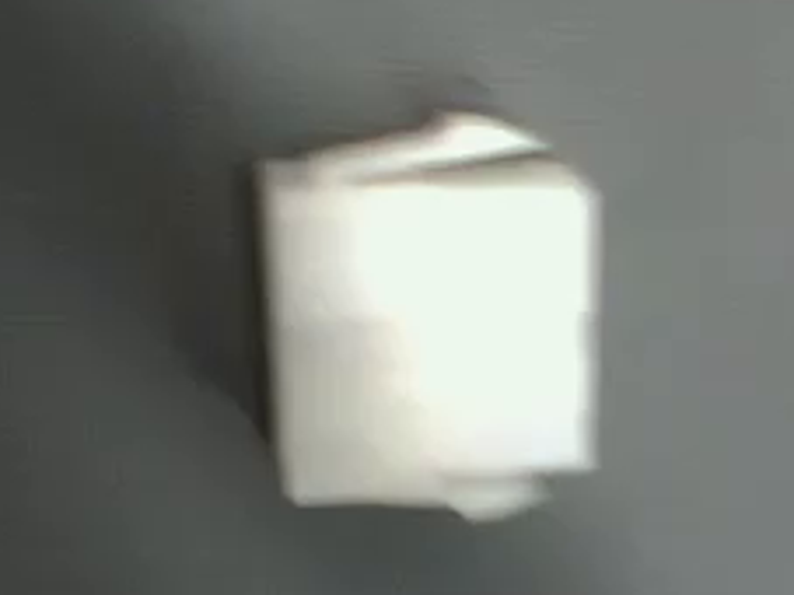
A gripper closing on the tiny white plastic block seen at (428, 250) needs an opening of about 0.025 m.
